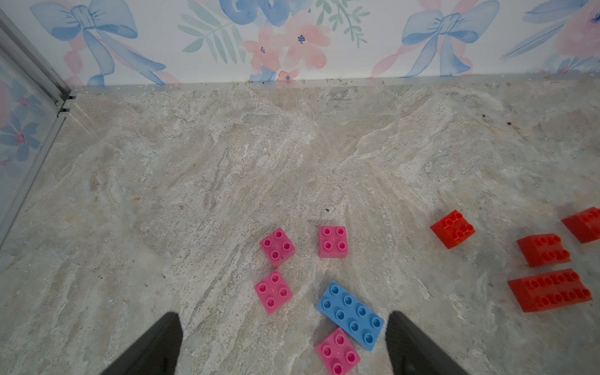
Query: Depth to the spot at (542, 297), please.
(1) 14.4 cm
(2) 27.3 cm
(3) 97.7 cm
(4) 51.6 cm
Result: 2
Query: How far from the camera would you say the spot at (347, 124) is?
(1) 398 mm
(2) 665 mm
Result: 1
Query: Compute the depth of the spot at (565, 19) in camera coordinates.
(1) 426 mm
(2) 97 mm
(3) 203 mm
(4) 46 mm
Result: 1
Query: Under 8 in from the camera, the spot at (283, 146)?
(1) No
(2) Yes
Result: 1
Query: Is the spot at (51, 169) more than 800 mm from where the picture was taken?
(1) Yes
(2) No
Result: 2
